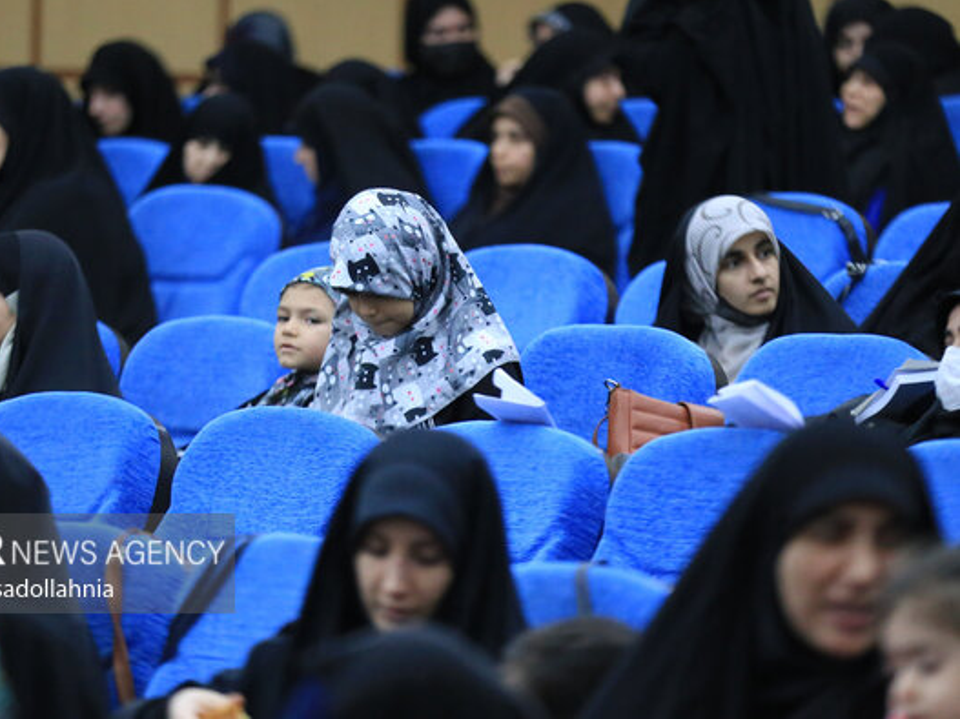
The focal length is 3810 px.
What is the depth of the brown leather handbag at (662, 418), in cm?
741.4
